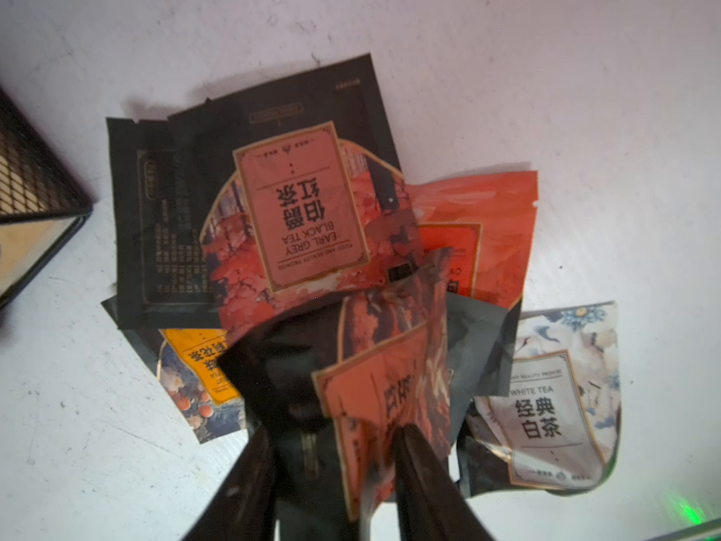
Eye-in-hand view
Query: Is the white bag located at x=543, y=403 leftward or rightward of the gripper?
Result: right
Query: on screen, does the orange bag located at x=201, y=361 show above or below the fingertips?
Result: Above
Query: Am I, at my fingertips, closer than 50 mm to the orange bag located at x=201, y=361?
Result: No
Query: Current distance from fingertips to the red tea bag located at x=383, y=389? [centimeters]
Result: 3.0
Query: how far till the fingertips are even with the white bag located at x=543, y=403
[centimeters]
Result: 3.8
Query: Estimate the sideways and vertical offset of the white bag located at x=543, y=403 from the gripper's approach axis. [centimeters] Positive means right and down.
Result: 9.0, 2.6
